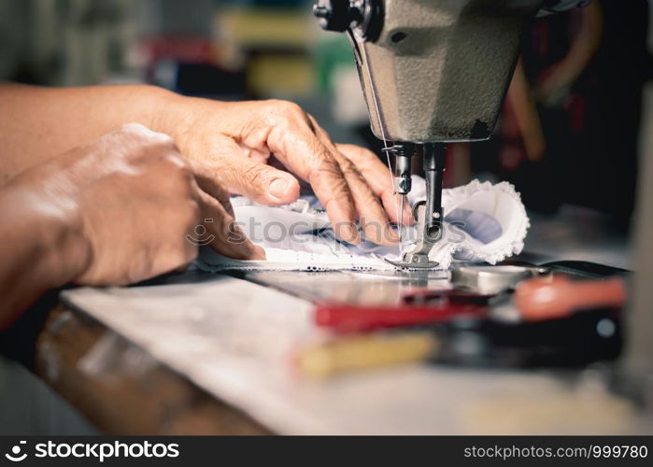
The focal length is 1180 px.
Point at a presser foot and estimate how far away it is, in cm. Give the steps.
Pixel: (414, 262)
Edges: (383, 260), (439, 263)
Apparent size = sqrt((439 - 383)^2 + (263 - 260)^2) = 56 px
Real size: about 3.0 cm
Distance from the camera = focal length * real size / apparent size = 1180 * 3.0 / 56 = 63.2 cm
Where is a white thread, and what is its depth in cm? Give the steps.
Pixel: (383, 138)
Edges: (349, 30), (402, 256)
Apparent size = sqrt((402 - 349)^2 + (256 - 30)^2) = 232 px
Real size: about 13.4 cm
Distance from the camera = focal length * real size / apparent size = 1180 * 13.4 / 232 = 68.2 cm
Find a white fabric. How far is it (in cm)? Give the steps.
Pixel: (318, 247)
Edges: (203, 249), (528, 221)
Apparent size = sqrt((528 - 203)^2 + (249 - 221)^2) = 326 px
Real size: about 18.3 cm
Distance from the camera = focal length * real size / apparent size = 1180 * 18.3 / 326 = 66.2 cm
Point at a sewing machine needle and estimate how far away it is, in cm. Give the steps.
Pixel: (401, 226)
Edges: (401, 256), (402, 194)
Apparent size = sqrt((402 - 401)^2 + (256 - 194)^2) = 62 px
Real size: about 3.5 cm
Distance from the camera = focal length * real size / apparent size = 1180 * 3.5 / 62 = 66.6 cm
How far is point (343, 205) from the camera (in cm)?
66.2
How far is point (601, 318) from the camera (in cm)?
45.6
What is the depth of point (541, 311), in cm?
46.8
